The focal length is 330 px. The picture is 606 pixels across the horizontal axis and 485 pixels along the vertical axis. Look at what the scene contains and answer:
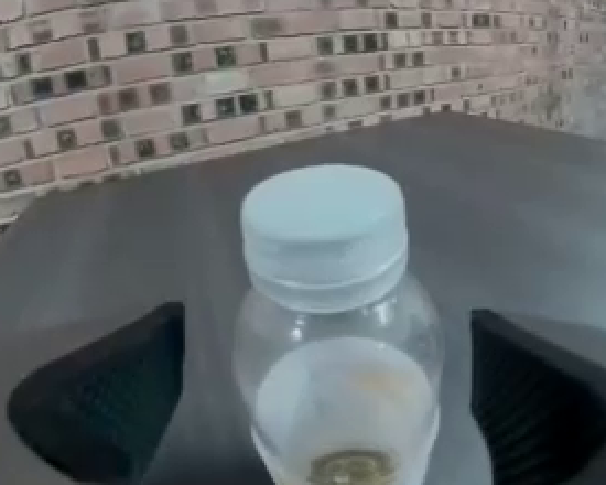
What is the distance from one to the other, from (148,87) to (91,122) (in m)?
0.151

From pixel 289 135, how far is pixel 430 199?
0.468 m

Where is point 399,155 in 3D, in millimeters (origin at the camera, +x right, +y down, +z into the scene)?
(199, -172, 641)

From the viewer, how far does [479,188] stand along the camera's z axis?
1.545 feet

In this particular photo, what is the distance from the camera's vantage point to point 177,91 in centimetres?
66.6

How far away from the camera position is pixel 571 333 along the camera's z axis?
233mm

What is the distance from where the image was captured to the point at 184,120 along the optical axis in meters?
0.703

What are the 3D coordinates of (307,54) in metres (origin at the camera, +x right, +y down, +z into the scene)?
(0.007, -0.463, 0.729)

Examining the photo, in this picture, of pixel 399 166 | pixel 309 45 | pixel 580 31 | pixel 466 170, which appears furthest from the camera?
pixel 580 31

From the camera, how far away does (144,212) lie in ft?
1.775

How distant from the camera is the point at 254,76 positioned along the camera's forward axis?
712 millimetres

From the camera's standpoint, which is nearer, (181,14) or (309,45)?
(181,14)

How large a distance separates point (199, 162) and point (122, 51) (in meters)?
0.304

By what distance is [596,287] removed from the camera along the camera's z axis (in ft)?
0.861

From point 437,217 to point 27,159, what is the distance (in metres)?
0.826

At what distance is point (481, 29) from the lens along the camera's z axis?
2.913ft

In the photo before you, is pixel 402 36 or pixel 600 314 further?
pixel 402 36
